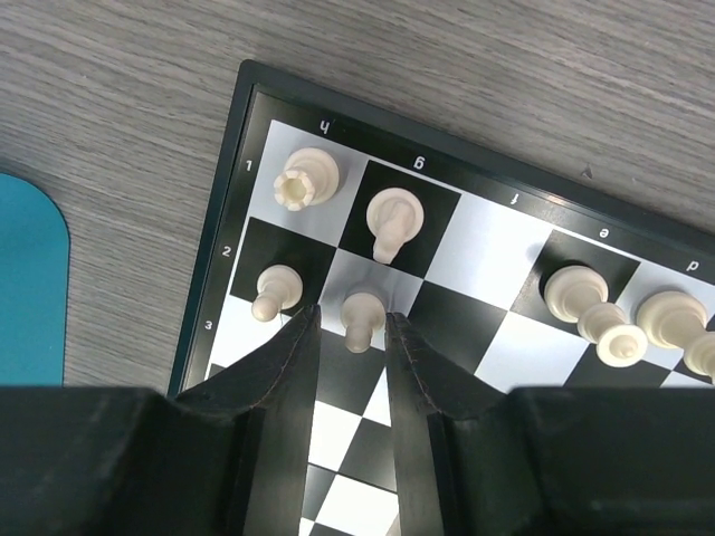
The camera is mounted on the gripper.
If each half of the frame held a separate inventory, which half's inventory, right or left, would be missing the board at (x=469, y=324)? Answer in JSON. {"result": "left"}
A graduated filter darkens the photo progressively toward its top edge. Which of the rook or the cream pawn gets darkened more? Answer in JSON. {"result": "the rook"}
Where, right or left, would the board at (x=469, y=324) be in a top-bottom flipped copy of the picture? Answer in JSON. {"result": "right"}
